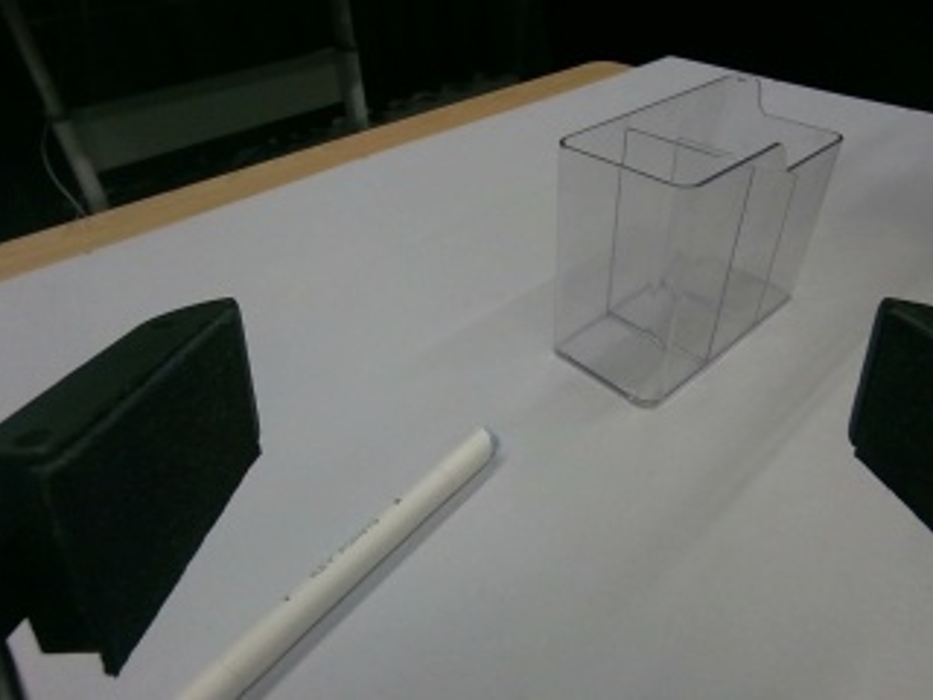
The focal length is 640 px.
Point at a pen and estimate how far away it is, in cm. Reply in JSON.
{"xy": [339, 573], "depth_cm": 20.5}
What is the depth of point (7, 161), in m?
1.409
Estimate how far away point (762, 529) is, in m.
0.228
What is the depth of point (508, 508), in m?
0.237
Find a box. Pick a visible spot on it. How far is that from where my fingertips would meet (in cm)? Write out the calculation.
Where the fingertips would meet: at (535, 322), depth ≈ 10.8 cm
Box: at (689, 243), depth ≈ 22.7 cm
Ahead = object depth - fingertip depth = 22.7 - 10.8 = 11.9 cm
Right of the fingertips ≈ 6.1 cm
Down from the fingertips ≈ -3.4 cm
Total distance = sqrt(ahead^2 + right^2 + down^2) = sqrt(11.9^2 + 6.1^2 + (-3.4)^2) = 13.8 cm
